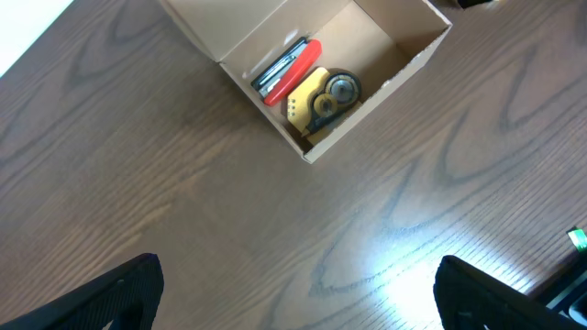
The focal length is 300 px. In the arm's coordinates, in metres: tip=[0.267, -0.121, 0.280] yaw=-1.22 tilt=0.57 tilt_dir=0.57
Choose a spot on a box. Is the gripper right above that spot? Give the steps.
Box: at (380, 36)
Spot straight below the gripper: (326, 214)
Gap right in the picture ≈ 0.071 m
Gap up in the picture ≈ 0.231 m
Picture right, in the arm's axes = (cos(yaw), sin(yaw)) = (cos(-1.22), sin(-1.22)) = (0.344, -0.939)
Picture up, in the arm's axes = (-sin(yaw), cos(yaw)) = (0.939, 0.344)
Move = gap right × picture right + gap up × picture up = 0.071 × (0.344, -0.939) + 0.231 × (0.939, 0.344) = (0.241, 0.013) m
New position = tip + move = (0.267, -0.121) + (0.241, 0.013) = (0.508, -0.108) m
Distance to move = √(0.241² + 0.013²) = 0.241 m
Lined up (within 0.02 m)? 0.241 ≥ 0.02, so no
